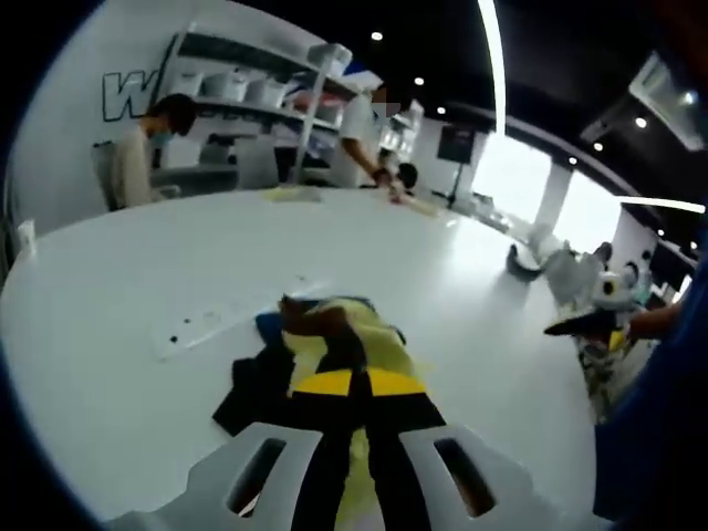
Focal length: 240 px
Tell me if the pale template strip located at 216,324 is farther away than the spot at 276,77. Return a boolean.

False

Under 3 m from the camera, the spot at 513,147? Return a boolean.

False

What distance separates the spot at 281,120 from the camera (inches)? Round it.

90 in

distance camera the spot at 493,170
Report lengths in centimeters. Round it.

454 cm

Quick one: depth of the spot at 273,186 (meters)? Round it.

1.60 m

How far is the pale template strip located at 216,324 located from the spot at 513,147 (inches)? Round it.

240 in

